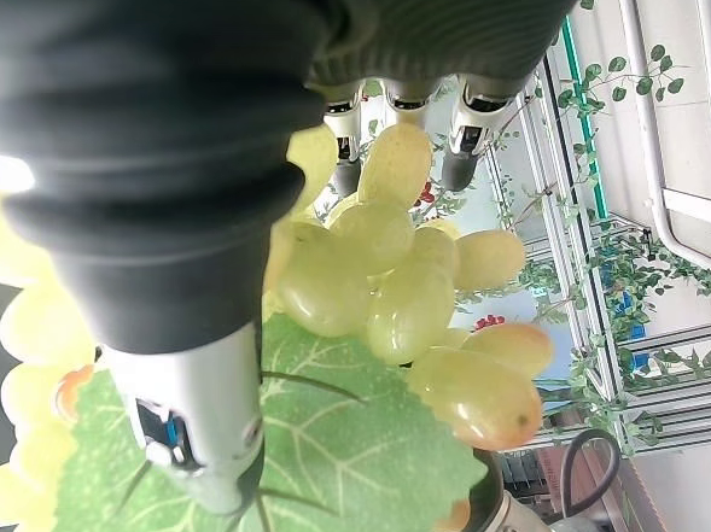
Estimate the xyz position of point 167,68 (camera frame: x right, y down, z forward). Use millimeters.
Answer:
(-22, -23, 45)

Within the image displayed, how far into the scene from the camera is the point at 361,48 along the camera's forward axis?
7.4cm

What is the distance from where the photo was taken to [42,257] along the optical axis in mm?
109

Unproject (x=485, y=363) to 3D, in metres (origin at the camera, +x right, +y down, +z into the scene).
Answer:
(0.046, 0.035, 0.134)

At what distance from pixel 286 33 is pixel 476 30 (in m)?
0.044

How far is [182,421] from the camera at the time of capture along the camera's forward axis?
0.068 metres

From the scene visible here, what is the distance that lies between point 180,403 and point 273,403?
0.185 feet

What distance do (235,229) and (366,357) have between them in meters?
0.086

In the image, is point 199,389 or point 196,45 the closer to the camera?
point 196,45

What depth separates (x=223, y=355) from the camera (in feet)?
0.217

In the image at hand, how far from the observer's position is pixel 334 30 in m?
0.064

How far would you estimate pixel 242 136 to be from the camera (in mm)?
51

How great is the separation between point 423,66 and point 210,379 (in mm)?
77

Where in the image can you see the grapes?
(391, 279)

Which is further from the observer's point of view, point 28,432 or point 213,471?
point 28,432

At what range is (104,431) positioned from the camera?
0.357 feet

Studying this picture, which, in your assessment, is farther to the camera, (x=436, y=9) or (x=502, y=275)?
(x=502, y=275)

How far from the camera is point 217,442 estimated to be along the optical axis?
7.2 centimetres
